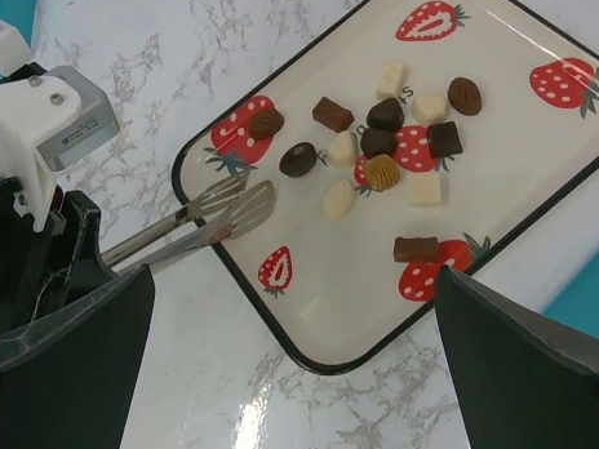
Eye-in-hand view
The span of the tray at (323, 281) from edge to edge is 353 millimeters.
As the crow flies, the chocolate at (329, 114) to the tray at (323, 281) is 154 millimeters.
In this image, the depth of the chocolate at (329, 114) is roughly 463 millimeters.
